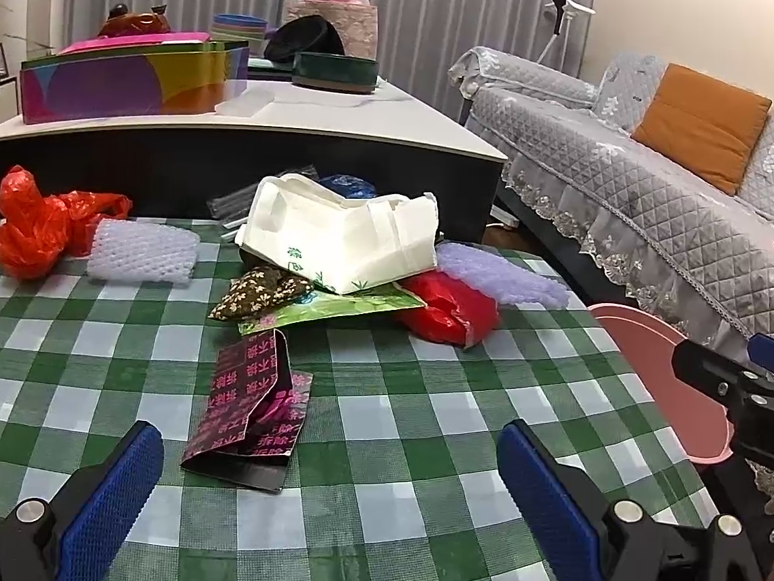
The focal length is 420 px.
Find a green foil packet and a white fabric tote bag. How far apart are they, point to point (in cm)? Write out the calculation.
Green foil packet: at (331, 308), depth ≈ 25.9 cm
White fabric tote bag: at (352, 232), depth ≈ 31.3 cm
Gap in the image plane ≈ 5.9 cm
Depth gap = 31.3 - 25.9 = 5.4 cm
Total distance = √(gap in the image plane² + depth gap²) = √(5.9² + 5.4²) = 8.0 cm
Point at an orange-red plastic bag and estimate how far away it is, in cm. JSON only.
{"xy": [35, 225], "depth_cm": 25.9}
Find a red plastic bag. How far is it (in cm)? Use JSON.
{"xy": [450, 308], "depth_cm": 28.4}
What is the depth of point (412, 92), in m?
2.02
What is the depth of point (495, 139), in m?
1.36
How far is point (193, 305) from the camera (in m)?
0.29
